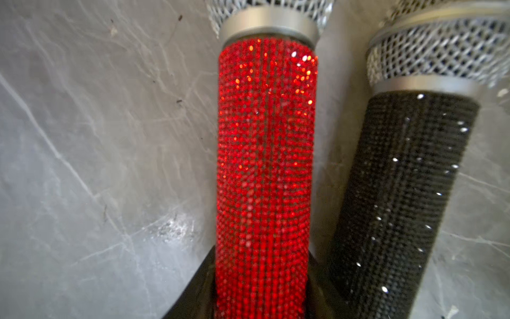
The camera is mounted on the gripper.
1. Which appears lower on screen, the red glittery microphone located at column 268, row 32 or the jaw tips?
The jaw tips
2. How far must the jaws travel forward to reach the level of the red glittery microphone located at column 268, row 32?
Approx. 8 mm
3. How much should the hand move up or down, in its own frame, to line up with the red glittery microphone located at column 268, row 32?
Up: 95 mm
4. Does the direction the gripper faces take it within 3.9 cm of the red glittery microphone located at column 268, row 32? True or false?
False
